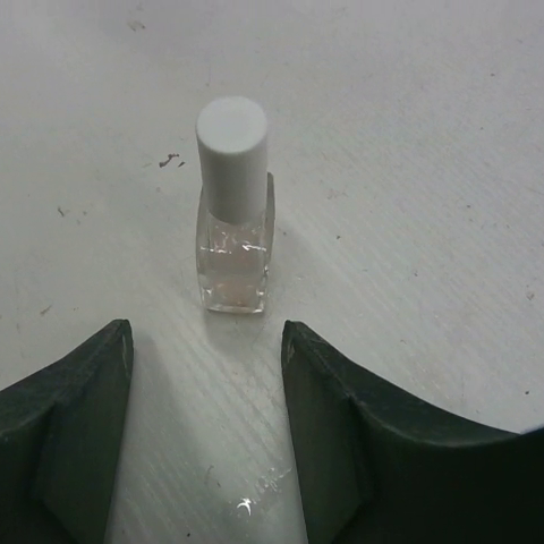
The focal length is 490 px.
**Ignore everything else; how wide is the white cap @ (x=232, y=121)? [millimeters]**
About 14 millimeters, judging by the image.

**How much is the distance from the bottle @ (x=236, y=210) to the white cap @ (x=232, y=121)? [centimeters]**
I'd say 2.2 centimeters.

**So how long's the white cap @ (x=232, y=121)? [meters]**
That's around 0.029 meters.

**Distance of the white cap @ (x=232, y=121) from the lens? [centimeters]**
10.3 centimeters from the camera.

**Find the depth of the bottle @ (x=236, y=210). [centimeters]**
Somewhere near 11.7 centimeters.

